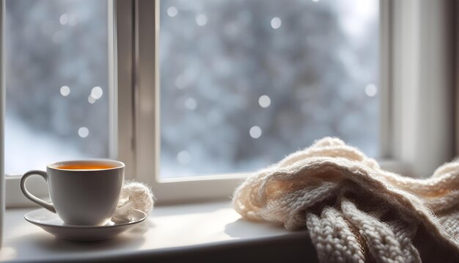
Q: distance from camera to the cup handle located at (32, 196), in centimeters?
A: That's 96.9 cm.
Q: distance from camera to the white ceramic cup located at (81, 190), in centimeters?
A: That's 92.9 cm.
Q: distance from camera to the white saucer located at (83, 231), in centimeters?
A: That's 92.8 cm.
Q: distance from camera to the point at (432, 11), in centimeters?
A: That's 124.8 cm.
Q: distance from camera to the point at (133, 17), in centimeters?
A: That's 112.1 cm.
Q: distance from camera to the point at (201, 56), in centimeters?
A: That's 120.3 cm.
